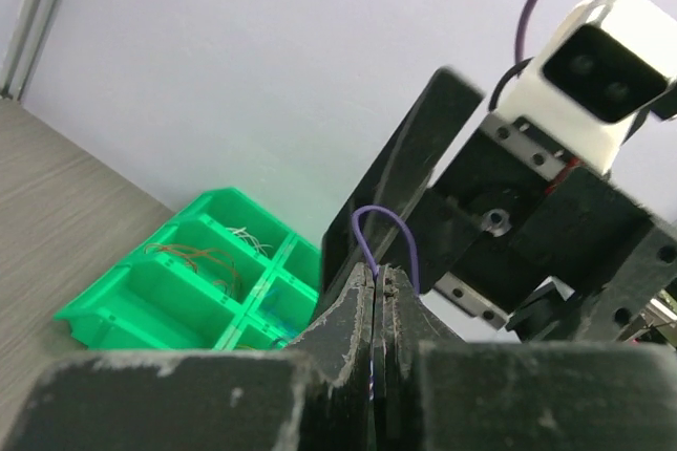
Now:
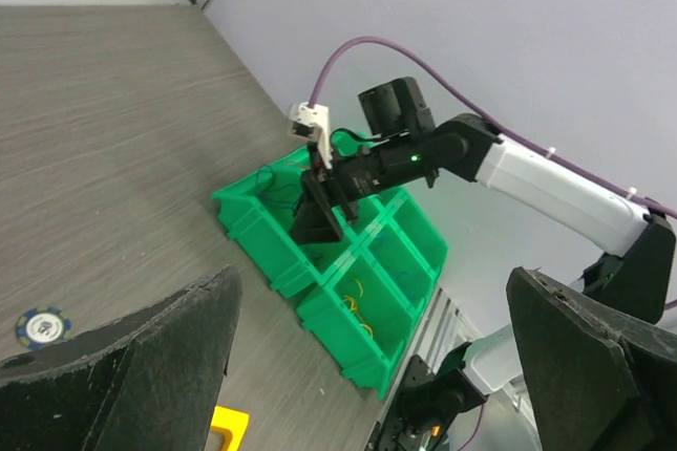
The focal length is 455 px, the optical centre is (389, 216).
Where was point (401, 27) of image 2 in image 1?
[237, 73]
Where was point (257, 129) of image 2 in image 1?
[110, 217]
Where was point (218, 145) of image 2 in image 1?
[61, 251]
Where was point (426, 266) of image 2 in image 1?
hidden
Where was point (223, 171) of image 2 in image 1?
[71, 279]
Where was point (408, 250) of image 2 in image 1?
[307, 297]
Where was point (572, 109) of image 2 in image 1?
hidden
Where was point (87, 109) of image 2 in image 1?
out of view
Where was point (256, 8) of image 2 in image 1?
[80, 86]
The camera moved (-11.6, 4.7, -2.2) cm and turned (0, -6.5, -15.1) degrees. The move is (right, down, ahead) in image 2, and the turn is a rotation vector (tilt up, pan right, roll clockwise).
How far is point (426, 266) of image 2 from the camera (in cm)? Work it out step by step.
In image 1: hidden, so can't triangulate
Depth by eye ≈ 80.7 cm
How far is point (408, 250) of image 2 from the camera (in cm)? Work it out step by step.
In image 1: (307, 297)
Lens distortion: small
Without the rotation = (307, 297) rotated by (0, 6.5, 15.1) degrees = (341, 279)
Shift in x = 341 - 408 = -67 px
Pixels from centre = 341 - 389 = -48 px
Depth = (focal length * move right - pixels from centre * move ahead) / shift = (455 * (-11.6) - (-48) * (-2.2)) / (-67) = (-5278 - 105.6) / (-67) = -5383.6 / (-67) = 80.4 cm
